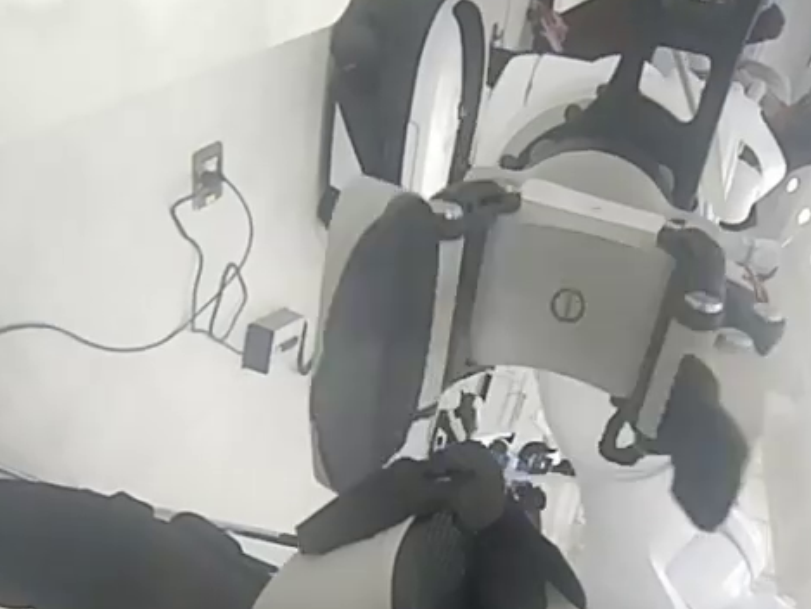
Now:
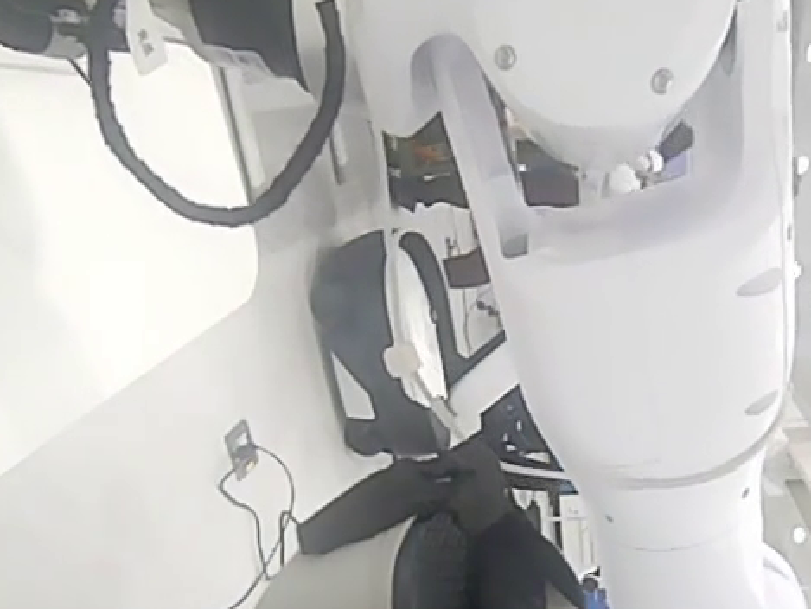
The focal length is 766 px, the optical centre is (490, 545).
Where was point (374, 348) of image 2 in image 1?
[385, 121]
